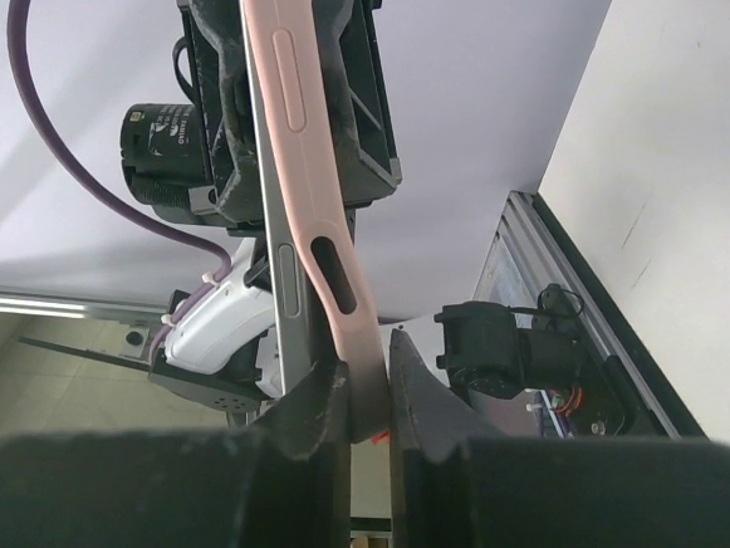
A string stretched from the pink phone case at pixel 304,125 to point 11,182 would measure seventy-seven centimetres.
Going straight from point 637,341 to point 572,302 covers ten centimetres.
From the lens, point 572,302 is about fifty-one centimetres away.
